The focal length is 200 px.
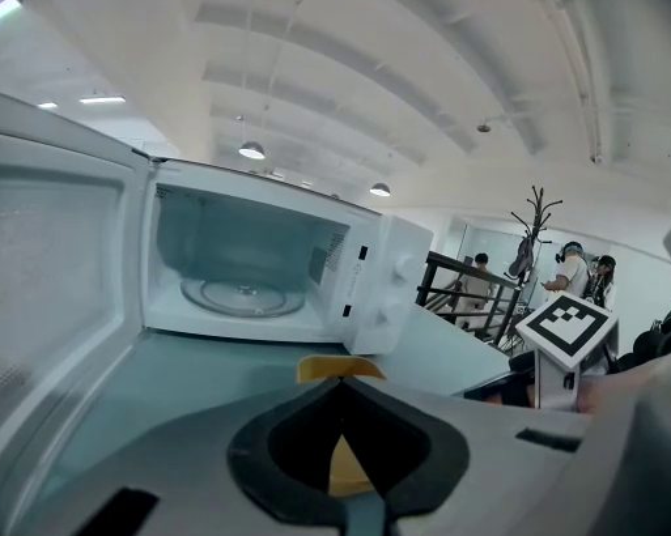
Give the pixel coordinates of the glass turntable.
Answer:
(243, 294)

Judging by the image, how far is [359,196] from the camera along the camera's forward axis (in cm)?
579.6

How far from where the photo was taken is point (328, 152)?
16.238 ft

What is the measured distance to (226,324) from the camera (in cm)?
27.1

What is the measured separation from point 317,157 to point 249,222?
5.648 metres

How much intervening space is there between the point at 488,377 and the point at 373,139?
5005 mm

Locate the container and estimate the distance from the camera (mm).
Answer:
(338, 368), 254 mm

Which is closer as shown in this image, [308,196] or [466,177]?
[308,196]

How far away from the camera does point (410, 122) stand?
3.373 metres

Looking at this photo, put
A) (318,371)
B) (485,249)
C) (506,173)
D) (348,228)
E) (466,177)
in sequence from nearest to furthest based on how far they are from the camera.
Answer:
(318,371)
(348,228)
(506,173)
(466,177)
(485,249)

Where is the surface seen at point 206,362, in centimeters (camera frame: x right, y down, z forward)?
(-17.5, 12.5, 22.2)

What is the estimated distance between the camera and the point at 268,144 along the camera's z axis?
466.7 cm

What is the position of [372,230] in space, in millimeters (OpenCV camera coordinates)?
(58, -60, 313)

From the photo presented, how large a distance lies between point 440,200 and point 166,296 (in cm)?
516.7

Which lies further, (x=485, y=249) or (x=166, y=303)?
(x=485, y=249)

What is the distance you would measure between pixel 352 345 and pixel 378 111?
4.510 metres

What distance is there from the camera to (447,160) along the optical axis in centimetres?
406.9

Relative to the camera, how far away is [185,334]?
25.7 cm

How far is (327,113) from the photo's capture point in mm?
3515
